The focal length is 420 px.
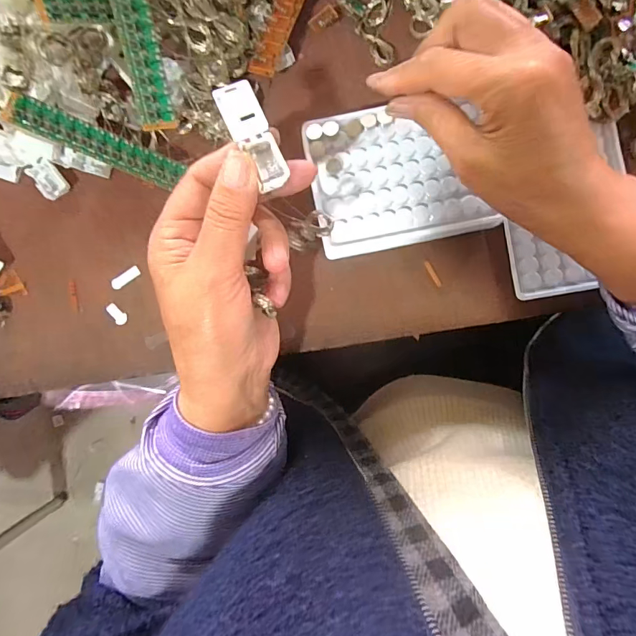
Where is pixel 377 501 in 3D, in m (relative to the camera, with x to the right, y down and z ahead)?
(0.037, 0.112, 0.269)

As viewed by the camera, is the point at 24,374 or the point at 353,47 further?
the point at 24,374

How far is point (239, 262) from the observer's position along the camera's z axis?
21.3 centimetres

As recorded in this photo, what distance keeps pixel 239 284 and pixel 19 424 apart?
4.017ft

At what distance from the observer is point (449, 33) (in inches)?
8.41

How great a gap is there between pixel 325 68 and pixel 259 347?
0.728 feet

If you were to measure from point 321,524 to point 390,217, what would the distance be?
0.644ft

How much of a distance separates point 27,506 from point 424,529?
129.5 centimetres

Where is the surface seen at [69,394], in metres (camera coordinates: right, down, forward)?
(-0.425, 0.125, 0.736)

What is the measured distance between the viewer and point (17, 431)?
1.142m

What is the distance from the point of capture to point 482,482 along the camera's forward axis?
0.932 feet

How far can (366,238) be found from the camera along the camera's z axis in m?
0.291

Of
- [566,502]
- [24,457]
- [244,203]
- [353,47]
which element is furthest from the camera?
[24,457]

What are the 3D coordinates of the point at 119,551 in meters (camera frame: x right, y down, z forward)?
(-0.123, 0.143, 0.276)

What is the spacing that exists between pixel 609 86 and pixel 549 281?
138mm

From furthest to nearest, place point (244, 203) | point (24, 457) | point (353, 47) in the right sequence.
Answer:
point (24, 457), point (353, 47), point (244, 203)

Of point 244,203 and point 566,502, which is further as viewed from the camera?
point 566,502

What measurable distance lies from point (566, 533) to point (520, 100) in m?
0.220

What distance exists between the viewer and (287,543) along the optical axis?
0.228 m

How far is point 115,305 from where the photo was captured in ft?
1.073

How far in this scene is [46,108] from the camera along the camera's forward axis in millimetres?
272

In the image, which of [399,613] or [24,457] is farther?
[24,457]

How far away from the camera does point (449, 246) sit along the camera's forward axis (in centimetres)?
31.1
